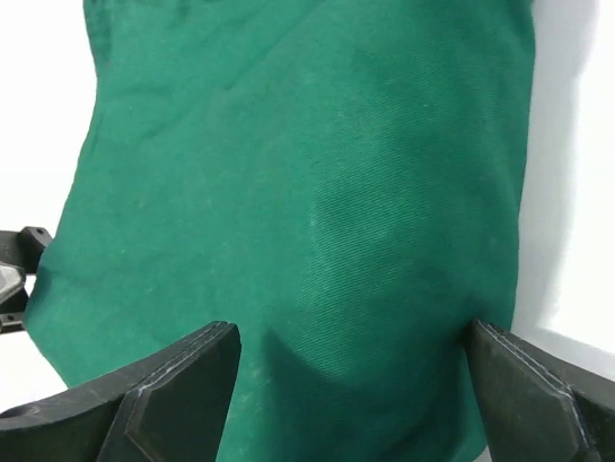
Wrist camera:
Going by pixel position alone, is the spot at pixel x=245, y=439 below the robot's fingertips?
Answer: yes
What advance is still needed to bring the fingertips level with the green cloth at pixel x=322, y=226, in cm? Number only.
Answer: 1.0
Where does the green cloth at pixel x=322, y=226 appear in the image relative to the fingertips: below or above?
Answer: above
